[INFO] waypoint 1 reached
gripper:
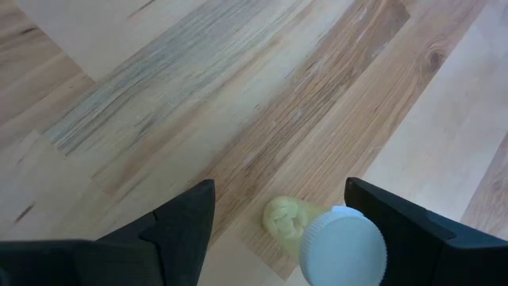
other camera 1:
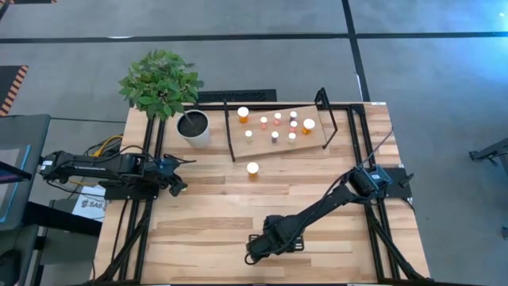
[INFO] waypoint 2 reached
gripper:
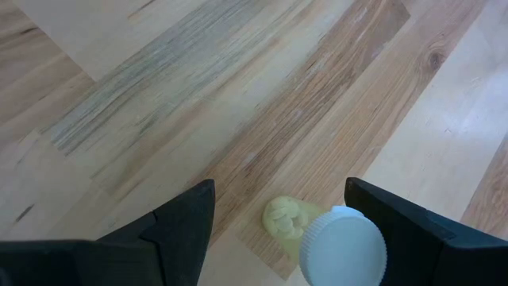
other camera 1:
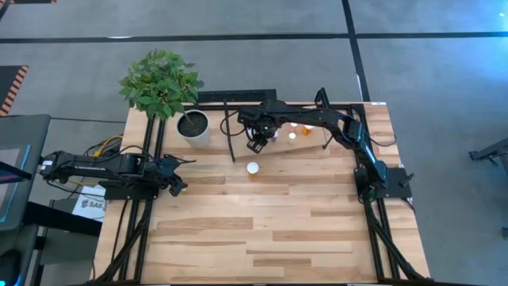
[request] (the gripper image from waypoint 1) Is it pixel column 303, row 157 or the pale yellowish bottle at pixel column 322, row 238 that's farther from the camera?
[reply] pixel column 303, row 157
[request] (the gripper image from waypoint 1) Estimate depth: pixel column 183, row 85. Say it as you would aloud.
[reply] twelve centimetres
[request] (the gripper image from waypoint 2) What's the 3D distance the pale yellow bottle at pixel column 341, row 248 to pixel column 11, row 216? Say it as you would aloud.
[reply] twelve centimetres
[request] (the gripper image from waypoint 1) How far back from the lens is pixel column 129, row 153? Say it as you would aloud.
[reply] eleven centimetres
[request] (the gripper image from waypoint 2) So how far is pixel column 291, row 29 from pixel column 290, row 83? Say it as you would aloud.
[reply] three centimetres
